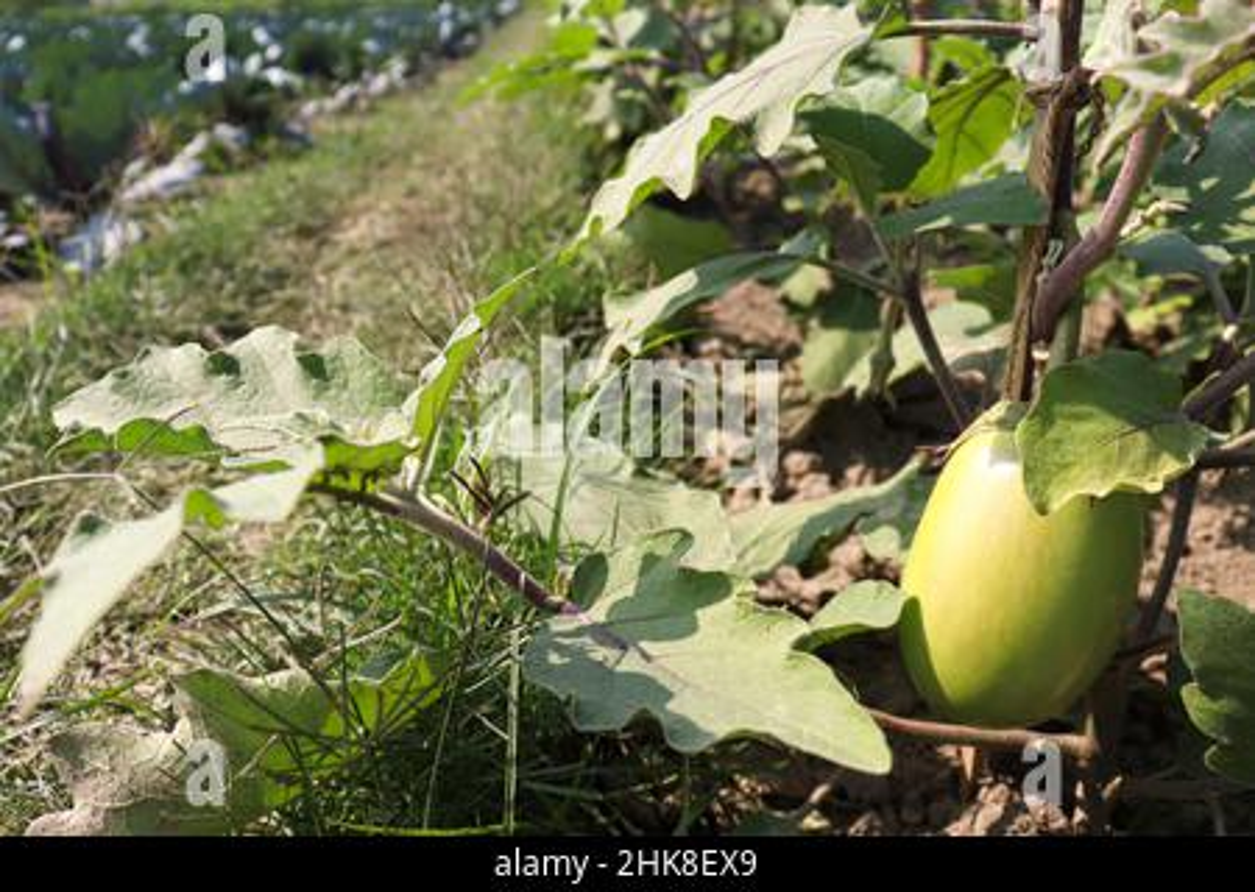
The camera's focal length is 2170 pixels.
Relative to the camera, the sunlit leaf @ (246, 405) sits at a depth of 0.869 meters.
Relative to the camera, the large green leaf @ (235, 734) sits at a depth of 0.838 meters.
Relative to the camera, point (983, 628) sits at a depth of 0.844 meters.
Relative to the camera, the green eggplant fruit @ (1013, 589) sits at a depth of 0.836 meters.
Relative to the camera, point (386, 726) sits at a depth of 0.863 meters.
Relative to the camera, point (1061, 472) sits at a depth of 0.814 meters.
